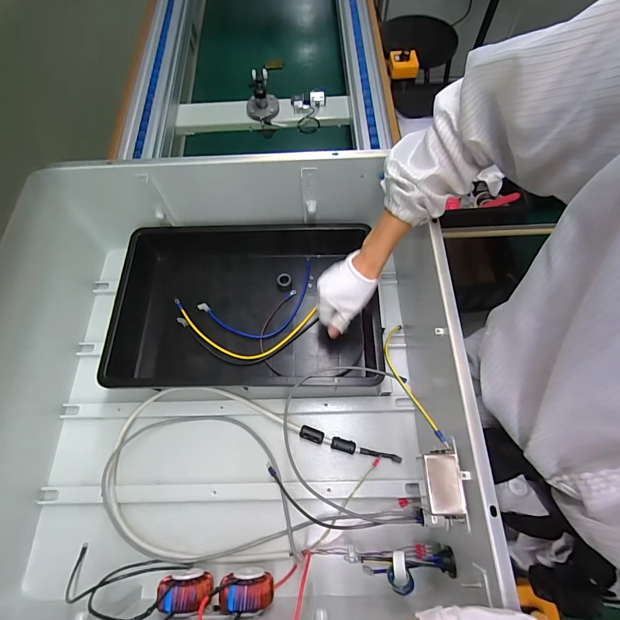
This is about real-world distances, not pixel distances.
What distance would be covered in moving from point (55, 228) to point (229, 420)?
1.524ft

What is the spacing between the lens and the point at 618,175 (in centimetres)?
22.8

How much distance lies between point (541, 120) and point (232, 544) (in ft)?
2.076

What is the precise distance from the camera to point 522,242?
107.3cm

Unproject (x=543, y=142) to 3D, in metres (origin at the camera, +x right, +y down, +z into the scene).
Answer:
(0.197, -0.141, 0.300)

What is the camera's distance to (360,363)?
61.5 cm

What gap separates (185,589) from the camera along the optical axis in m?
0.436

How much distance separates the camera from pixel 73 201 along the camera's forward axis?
1.979 ft

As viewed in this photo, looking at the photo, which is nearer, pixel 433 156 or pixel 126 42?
pixel 433 156

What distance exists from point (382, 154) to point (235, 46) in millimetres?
1640

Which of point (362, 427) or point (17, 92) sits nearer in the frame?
point (362, 427)

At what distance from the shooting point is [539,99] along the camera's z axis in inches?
11.63

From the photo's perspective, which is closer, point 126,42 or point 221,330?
point 221,330

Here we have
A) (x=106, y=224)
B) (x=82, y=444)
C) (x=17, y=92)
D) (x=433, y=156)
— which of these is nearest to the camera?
(x=433, y=156)

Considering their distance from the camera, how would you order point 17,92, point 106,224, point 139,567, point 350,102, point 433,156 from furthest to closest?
1. point 17,92
2. point 350,102
3. point 106,224
4. point 139,567
5. point 433,156

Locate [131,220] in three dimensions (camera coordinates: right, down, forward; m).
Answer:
(-0.329, -0.165, 0.654)

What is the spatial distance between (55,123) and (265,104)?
1509mm

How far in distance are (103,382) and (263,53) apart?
5.984ft

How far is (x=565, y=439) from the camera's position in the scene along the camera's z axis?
31.4cm

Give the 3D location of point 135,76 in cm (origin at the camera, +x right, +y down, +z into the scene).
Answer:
(-96.2, -128.5, 195.8)

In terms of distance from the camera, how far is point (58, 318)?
0.655 m

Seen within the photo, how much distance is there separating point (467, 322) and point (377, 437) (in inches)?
37.12

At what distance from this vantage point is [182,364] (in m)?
0.614
